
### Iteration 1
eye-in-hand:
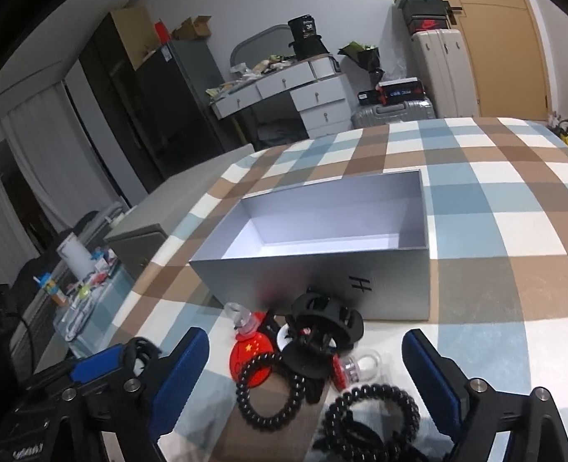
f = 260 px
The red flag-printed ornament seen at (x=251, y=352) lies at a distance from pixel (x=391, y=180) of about 176 millimetres.
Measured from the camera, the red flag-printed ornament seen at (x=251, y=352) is 172 millimetres away.

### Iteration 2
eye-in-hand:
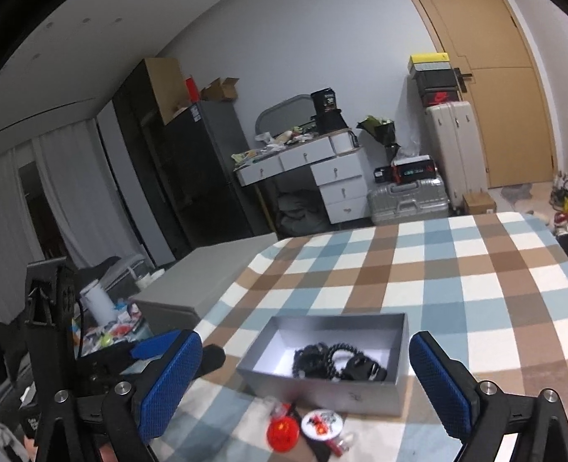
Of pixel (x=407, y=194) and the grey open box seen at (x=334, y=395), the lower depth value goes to the grey open box seen at (x=334, y=395).
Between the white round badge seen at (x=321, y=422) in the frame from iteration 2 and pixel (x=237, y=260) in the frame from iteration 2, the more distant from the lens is pixel (x=237, y=260) in the frame from iteration 2.
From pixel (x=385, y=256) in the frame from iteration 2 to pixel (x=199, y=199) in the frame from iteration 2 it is 2123 millimetres.
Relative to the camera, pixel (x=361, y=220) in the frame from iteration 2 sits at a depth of 1807 millimetres.
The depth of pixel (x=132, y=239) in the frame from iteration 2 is 3047 millimetres.
